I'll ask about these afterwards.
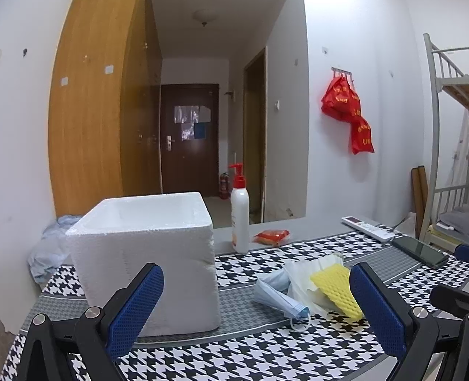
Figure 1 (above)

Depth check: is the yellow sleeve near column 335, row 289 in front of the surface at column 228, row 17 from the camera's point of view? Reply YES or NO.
YES.
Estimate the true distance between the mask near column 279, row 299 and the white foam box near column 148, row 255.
0.6 ft.
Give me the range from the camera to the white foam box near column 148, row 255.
0.8 ft.
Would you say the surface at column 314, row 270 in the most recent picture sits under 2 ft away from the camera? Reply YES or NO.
YES.
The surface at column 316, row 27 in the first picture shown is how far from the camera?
4.3 ft.
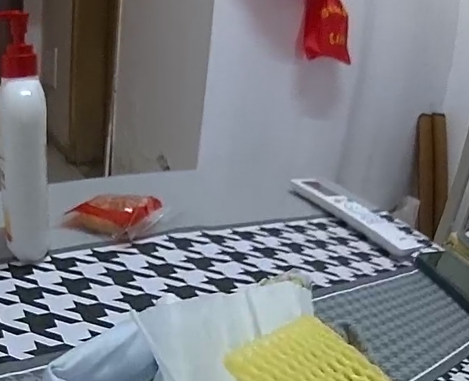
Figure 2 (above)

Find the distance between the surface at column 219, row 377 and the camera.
0.7 ft.
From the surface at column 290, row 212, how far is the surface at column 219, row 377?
1.0 ft.
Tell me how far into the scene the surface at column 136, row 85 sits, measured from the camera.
6.1 ft.
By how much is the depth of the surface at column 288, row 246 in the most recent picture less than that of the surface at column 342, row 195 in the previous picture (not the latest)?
4.0 ft.
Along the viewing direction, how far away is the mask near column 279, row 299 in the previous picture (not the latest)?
0.9 ft.
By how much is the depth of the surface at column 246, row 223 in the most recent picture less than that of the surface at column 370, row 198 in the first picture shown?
4.2 ft.
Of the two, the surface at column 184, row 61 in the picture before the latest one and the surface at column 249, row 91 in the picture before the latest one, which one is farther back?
The surface at column 184, row 61 in the picture before the latest one.
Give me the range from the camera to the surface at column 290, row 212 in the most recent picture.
1.7 ft.
